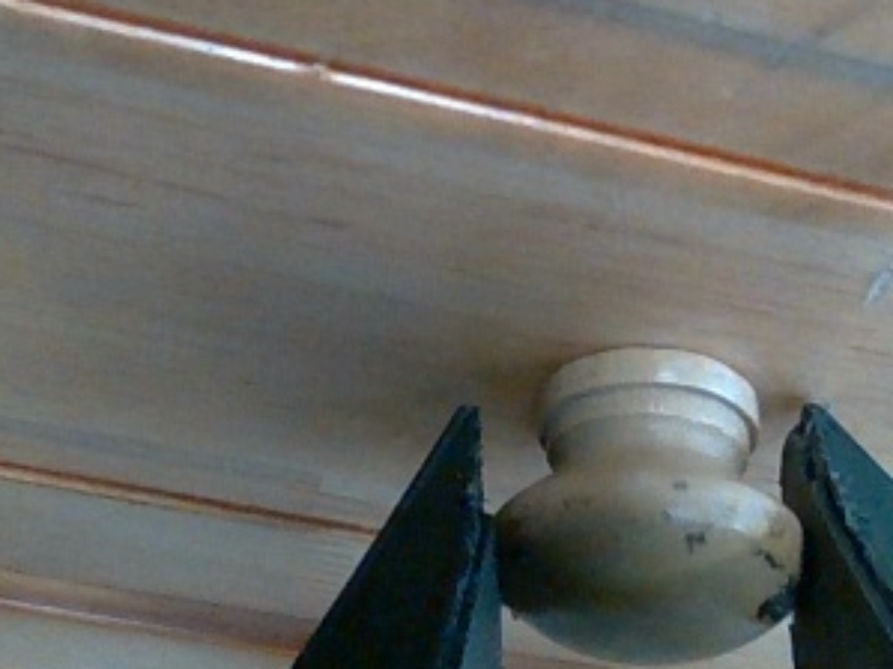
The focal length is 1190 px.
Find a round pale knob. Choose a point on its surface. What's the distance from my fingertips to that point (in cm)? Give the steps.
Where the fingertips would meet: pixel (607, 439), depth ≈ 10.0 cm
Round pale knob: pixel (652, 527), depth ≈ 8.2 cm
Ahead = object depth − fingertip depth = 8.2 − 10.0 = -1.8 cm
Right of the fingertips ≈ 0.2 cm
Down from the fingertips ≈ 0.2 cm
Straight-line distance = √(ahead² + right² + down²) = √((-1.8)² + 0.2² + 0.2²) = 1.8 cm
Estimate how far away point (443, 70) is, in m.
0.071
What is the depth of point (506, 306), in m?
0.089
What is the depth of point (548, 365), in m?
0.095
